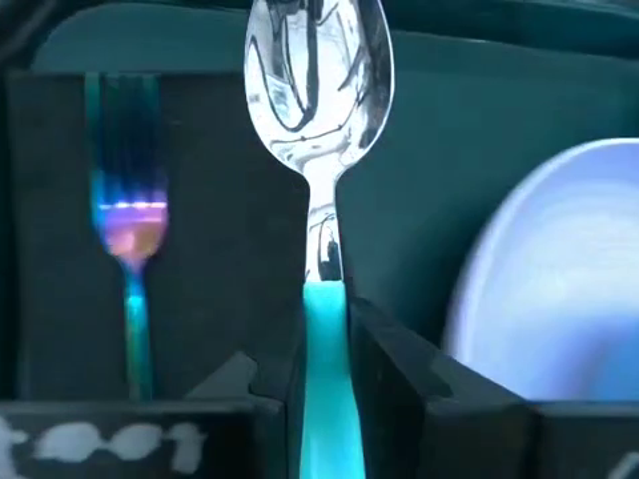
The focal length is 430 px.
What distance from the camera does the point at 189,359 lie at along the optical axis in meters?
0.158

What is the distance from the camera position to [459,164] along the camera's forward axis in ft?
0.759

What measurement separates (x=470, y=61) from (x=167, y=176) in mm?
187

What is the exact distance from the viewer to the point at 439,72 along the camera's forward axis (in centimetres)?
24.4

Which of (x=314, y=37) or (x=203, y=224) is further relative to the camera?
(x=203, y=224)

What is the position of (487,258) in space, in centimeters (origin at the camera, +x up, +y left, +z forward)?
(-0.8, -6.8, 18.0)

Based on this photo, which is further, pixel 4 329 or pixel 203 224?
pixel 203 224

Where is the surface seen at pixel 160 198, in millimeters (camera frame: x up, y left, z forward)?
(16, 64, 168)

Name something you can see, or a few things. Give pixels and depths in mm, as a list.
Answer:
- teal-handled spoon [317,80]: 117 mm
- narrow black rectangle [211,200]: 176 mm
- teal-handled fork [129,253]: 158 mm

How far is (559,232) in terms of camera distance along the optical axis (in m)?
0.218

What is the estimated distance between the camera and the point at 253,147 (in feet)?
0.617

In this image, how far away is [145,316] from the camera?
156 mm

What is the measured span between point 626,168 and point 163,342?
0.231m

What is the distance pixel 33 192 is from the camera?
0.153 meters

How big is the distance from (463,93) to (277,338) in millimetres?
213

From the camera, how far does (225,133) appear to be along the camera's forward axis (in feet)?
0.606

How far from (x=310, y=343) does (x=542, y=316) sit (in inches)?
6.29
